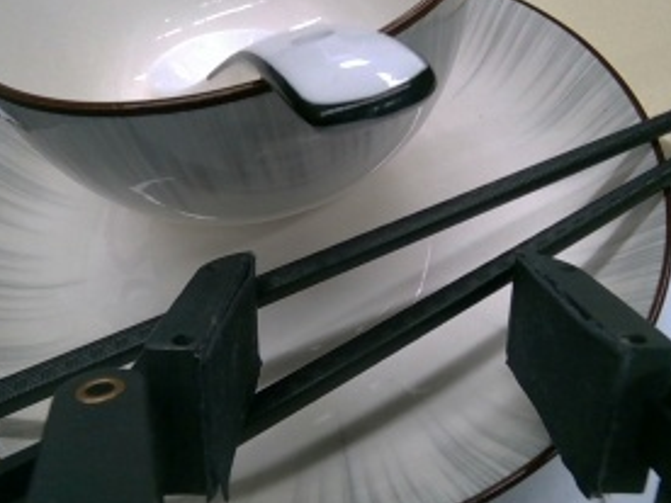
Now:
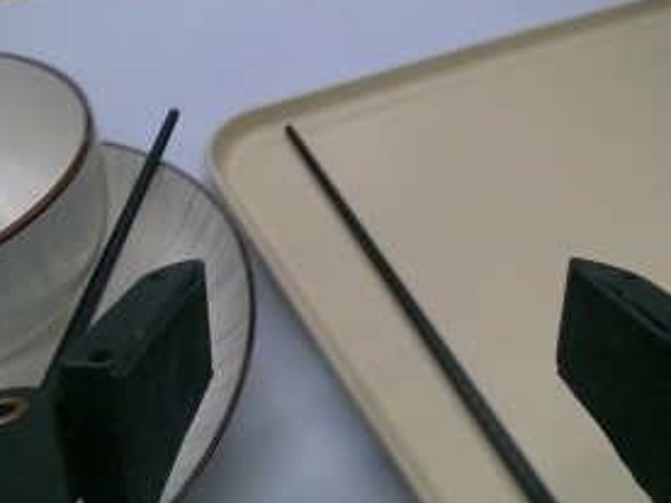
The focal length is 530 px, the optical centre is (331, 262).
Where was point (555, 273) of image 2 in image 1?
out of view
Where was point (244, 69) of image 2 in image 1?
out of view
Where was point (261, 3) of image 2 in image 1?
out of view
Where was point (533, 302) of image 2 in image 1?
out of view
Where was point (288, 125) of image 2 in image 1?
out of view
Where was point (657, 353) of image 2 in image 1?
on the gripper
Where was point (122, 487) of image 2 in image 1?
on the gripper
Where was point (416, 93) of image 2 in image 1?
out of view
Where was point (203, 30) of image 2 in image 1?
out of view
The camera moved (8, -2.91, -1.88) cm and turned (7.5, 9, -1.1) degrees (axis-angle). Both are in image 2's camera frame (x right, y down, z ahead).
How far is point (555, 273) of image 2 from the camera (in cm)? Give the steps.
Same point in image 1: out of view, so can't triangulate
Depth ~ 21.1 cm
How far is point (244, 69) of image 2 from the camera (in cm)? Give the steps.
Same point in image 1: out of view, so can't triangulate
Depth ~ 30.4 cm
